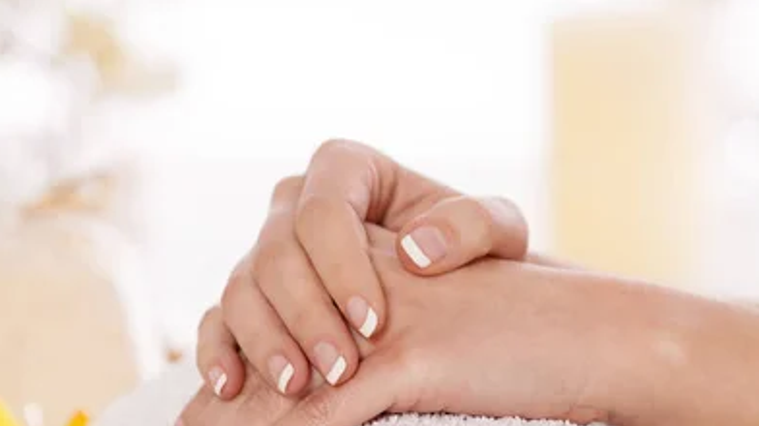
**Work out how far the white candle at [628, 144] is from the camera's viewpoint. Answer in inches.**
51.9 inches

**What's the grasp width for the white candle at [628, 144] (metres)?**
0.085 metres

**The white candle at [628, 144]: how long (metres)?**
0.146 metres

